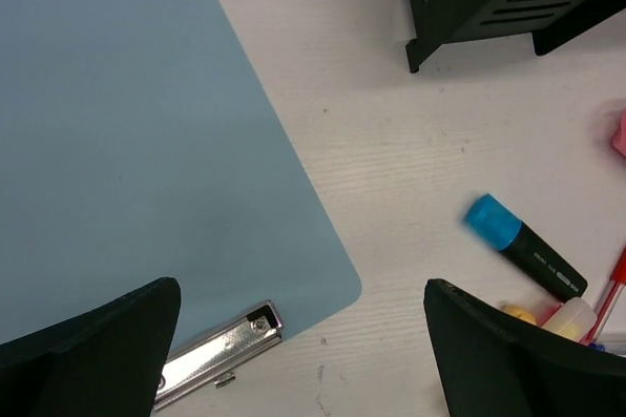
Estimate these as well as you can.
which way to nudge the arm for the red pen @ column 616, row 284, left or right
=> Going by the photo, right.
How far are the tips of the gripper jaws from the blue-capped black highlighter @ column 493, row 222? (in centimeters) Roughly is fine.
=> approx 18 cm
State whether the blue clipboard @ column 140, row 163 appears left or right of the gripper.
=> Going by the photo, left.
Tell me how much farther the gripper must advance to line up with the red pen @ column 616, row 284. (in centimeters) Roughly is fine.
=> 9 cm ahead.
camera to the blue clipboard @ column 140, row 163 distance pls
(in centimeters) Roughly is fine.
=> The depth is 25 cm.
